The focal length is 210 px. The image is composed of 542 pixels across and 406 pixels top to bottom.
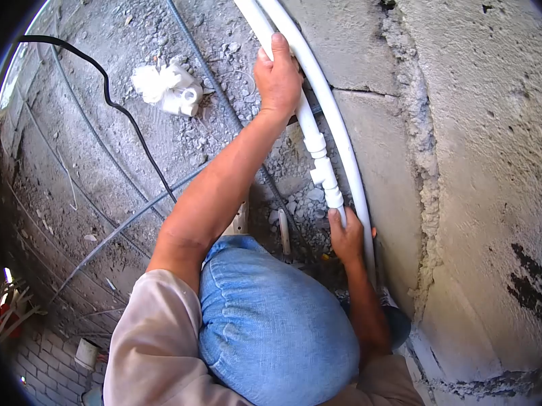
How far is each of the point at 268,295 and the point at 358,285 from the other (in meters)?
0.312

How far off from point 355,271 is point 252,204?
11.68 inches

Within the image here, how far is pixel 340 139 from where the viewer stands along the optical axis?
12.98 inches

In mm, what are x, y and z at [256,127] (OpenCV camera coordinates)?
(-20, -100, 264)

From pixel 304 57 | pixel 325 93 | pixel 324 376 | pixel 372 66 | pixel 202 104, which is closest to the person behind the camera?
pixel 324 376

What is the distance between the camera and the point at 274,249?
61.3 centimetres

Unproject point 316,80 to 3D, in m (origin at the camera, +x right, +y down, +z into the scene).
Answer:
(0.065, -0.186, 0.271)

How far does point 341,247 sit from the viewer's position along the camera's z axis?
0.389 meters

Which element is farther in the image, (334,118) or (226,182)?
(334,118)

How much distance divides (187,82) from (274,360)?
1.289 feet

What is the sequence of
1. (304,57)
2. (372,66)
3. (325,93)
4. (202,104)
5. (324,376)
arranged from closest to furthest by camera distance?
(324,376) < (372,66) < (304,57) < (325,93) < (202,104)

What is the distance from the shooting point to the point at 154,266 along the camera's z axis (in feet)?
0.675

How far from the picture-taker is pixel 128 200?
0.473 m

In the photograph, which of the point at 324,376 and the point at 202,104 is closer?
the point at 324,376

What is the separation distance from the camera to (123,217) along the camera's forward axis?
0.499 m

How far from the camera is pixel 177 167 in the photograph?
0.427 m

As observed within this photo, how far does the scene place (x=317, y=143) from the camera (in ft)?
1.075

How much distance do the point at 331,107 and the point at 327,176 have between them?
4.89 inches

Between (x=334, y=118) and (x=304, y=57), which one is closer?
(x=304, y=57)

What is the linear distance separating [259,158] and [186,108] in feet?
0.597

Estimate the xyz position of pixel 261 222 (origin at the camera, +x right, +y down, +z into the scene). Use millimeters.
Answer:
(-25, 52, 562)

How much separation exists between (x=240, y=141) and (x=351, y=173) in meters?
0.216

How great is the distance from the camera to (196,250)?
256mm
